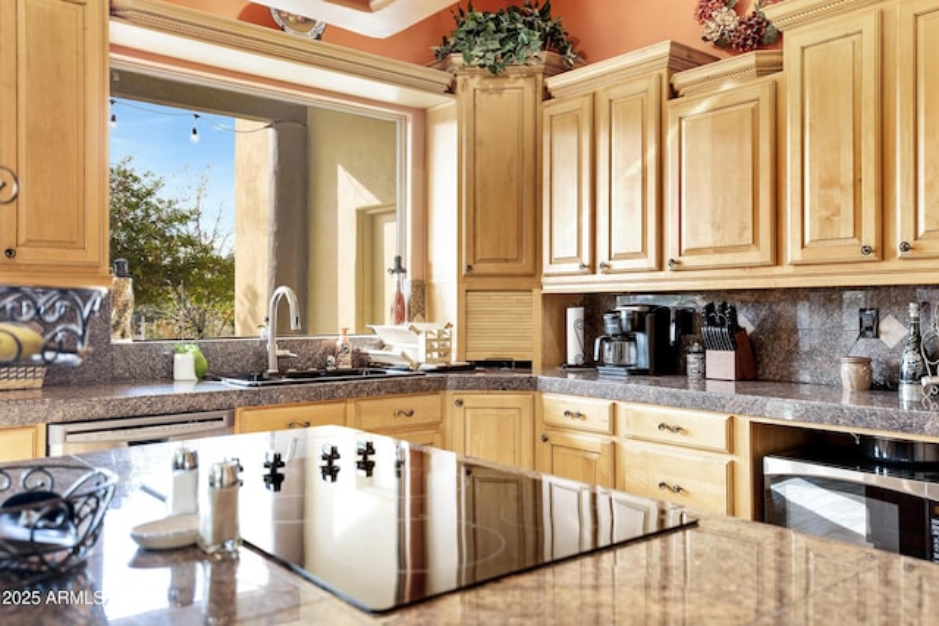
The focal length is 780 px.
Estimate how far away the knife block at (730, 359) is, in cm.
346.3
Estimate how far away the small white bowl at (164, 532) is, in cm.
107.7
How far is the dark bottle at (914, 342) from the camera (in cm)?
288.1
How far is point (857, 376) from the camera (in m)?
3.05
